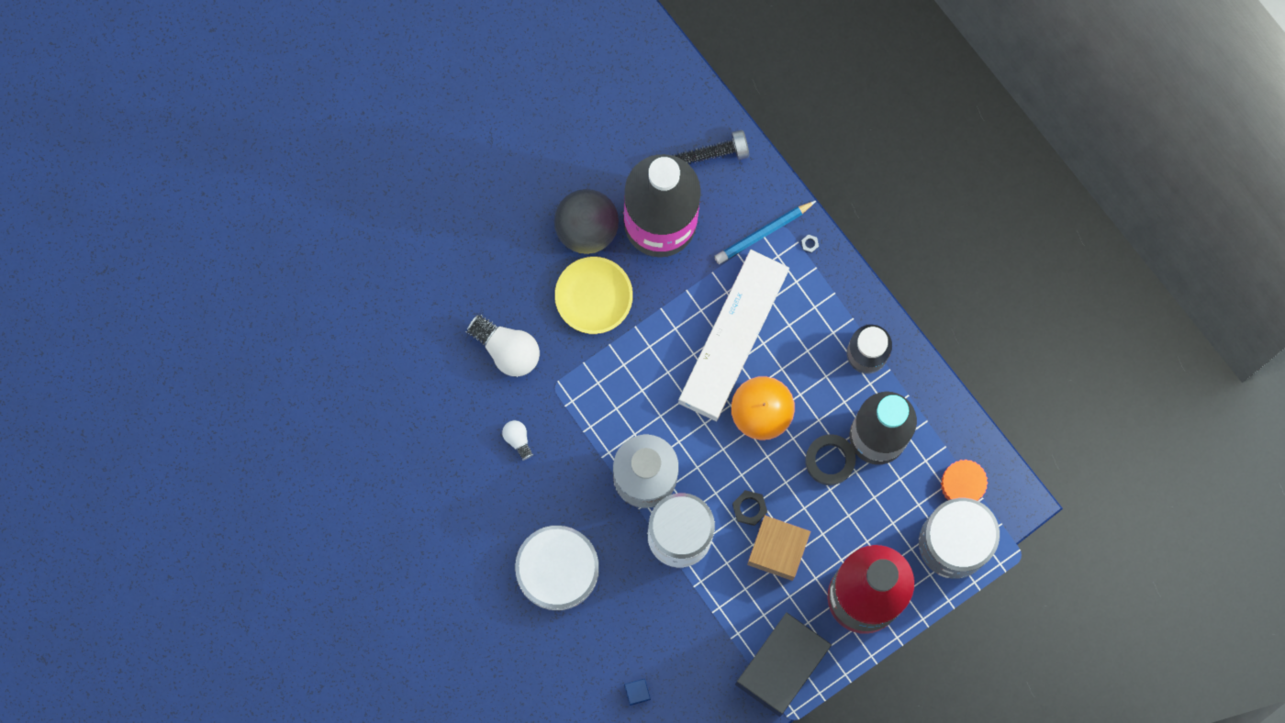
Question: Guess how far the cap located at [964, 481] is from the lens.
Answer: 4.41 m

Question: Guess how far the can located at [556, 567] is from the lens.
Answer: 4.39 m

Question: Guess how far the pencil located at [762, 233] is from the lens.
Answer: 4.46 m

Question: Guess how far the box located at [783, 664] is from the lens.
Answer: 4.35 m

